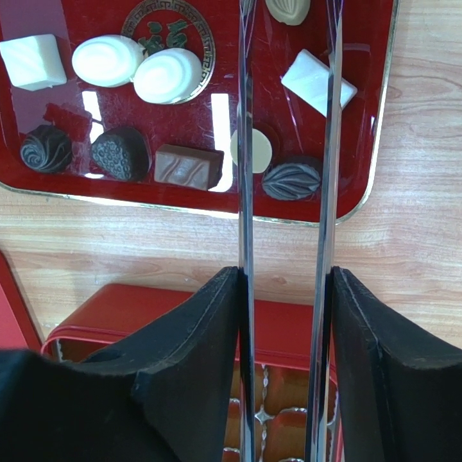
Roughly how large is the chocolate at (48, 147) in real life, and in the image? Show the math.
Actual size ≈ 2.9 cm
Endpoints: (37, 171), (58, 128)
Apparent size = √((58 − 37)² + (171 − 128)²) = 48 px
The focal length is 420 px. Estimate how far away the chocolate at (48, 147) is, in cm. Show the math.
Depth = focal length × actual size ÷ apparent size = 420 × 2.9 ÷ 48 = 25.4 cm
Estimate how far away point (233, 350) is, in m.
0.132
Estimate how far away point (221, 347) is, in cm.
10.9
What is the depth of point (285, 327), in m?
0.248
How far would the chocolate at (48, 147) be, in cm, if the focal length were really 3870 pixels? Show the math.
Depth = focal length × actual size ÷ apparent size = 3870 × 2.9 ÷ 48 = 233.8 cm
